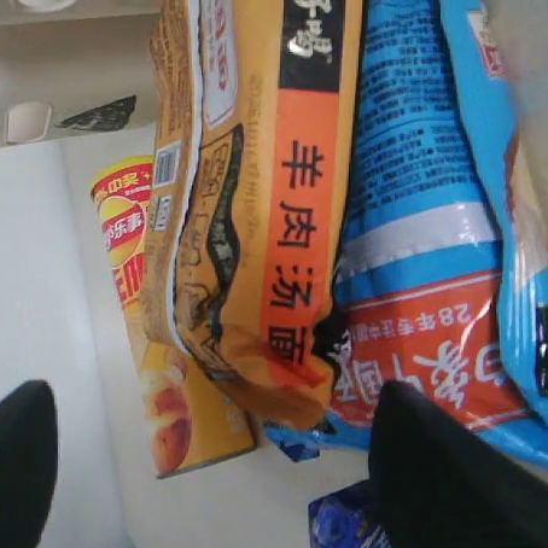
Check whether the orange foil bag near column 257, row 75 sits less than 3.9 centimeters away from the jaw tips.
no
